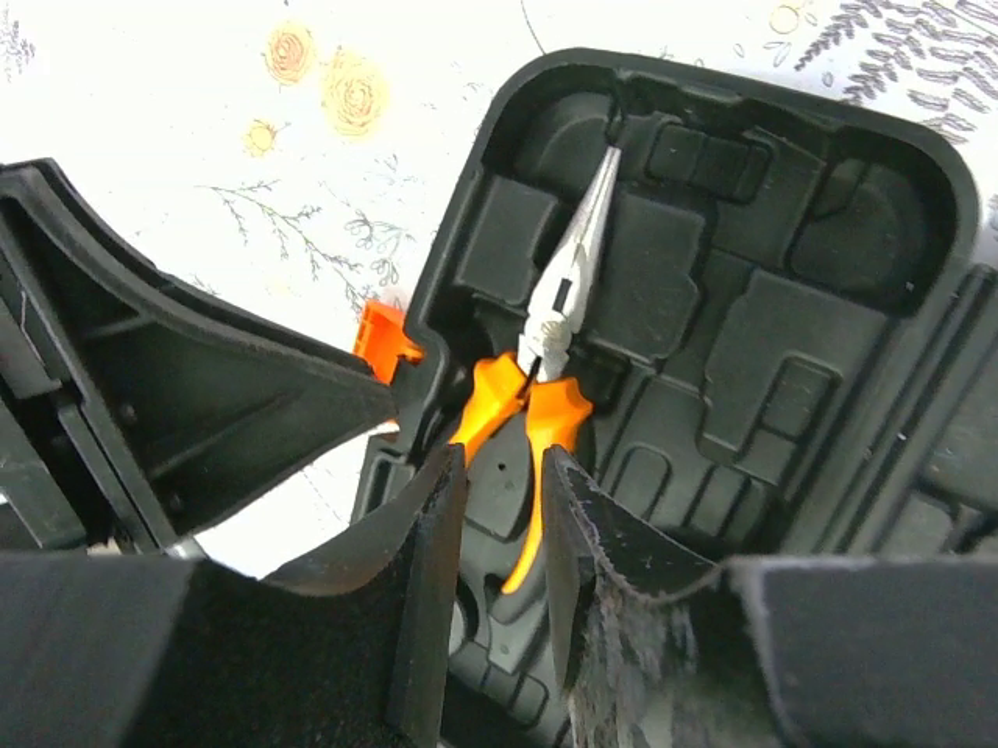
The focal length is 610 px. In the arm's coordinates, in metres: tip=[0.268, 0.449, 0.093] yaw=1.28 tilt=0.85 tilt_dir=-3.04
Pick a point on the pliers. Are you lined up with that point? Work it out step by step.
Pliers: at (527, 381)
Where the gripper would land if it went straight down: (569, 422)
Gap right in the picture ≈ -0.013 m
Gap up in the picture ≈ 0.014 m
Picture right, in the arm's axes = (cos(yaw), sin(yaw)) = (cos(1.28), sin(1.28)) = (0.287, 0.958)
Picture up, in the arm's axes = (-sin(yaw), cos(yaw)) = (-0.958, 0.287)
Move = gap right × picture right + gap up × picture up = -0.013 × (0.287, 0.958) + 0.014 × (-0.958, 0.287) = (-0.017, -0.008) m
New position = tip + move = (0.268, 0.449) + (-0.017, -0.008) = (0.251, 0.441) m
Length of the move = √((-0.017)² + (-0.008)²) = 0.019 m
Lined up (within 0.02 m)? 0.019 < 0.02, so yes
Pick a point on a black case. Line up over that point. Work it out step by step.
Black case: at (785, 362)
Where the gripper would land if it went straight down: (569, 422)
Gap right in the picture ≈ 0.064 m
Gap up in the picture ≈ 0.021 m
Picture right, in the arm's axes = (cos(yaw), sin(yaw)) = (cos(1.28), sin(1.28)) = (0.287, 0.958)
Picture up, in the arm's axes = (-sin(yaw), cos(yaw)) = (-0.958, 0.287)
Move = gap right × picture right + gap up × picture up = 0.064 × (0.287, 0.958) + 0.021 × (-0.958, 0.287) = (-0.002, 0.067) m
New position = tip + move = (0.268, 0.449) + (-0.002, 0.067) = (0.266, 0.516) m
Length of the move = √((-0.002)² + 0.067²) = 0.067 m
Already lined up (within 0.02 m)? 0.067 ≥ 0.02, so no
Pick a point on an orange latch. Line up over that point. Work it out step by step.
Orange latch: at (382, 343)
Where the gripper would land if it went straight down: (569, 422)
Gap right in the picture ≈ -0.087 m
Gap up in the picture ≈ 0.024 m
Picture right, in the arm's axes = (cos(yaw), sin(yaw)) = (cos(1.28), sin(1.28)) = (0.287, 0.958)
Picture up, in the arm's axes = (-sin(yaw), cos(yaw)) = (-0.958, 0.287)
Move = gap right × picture right + gap up × picture up = -0.087 × (0.287, 0.958) + 0.024 × (-0.958, 0.287) = (-0.048, -0.076) m
New position = tip + move = (0.268, 0.449) + (-0.048, -0.076) = (0.220, 0.373) m
Length of the move = √((-0.048)² + (-0.076)²) = 0.090 m
Already lined up (within 0.02 m)? 0.090 ≥ 0.02, so no
